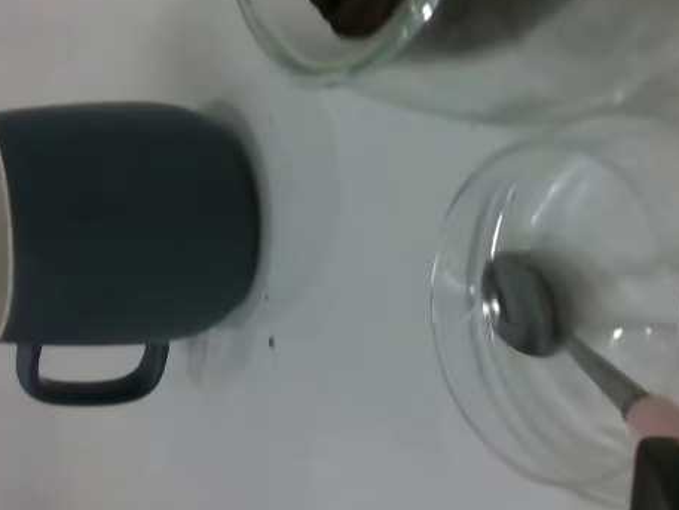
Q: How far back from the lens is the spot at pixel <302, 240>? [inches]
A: About 12.1 inches.
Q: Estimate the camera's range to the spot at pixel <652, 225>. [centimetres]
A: About 19.2 centimetres.
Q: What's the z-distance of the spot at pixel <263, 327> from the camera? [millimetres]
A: About 334 millimetres.
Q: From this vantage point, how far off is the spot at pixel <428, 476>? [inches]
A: About 10.2 inches.
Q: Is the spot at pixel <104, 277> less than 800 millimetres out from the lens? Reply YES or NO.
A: YES.
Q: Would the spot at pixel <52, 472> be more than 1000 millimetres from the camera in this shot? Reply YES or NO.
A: NO.
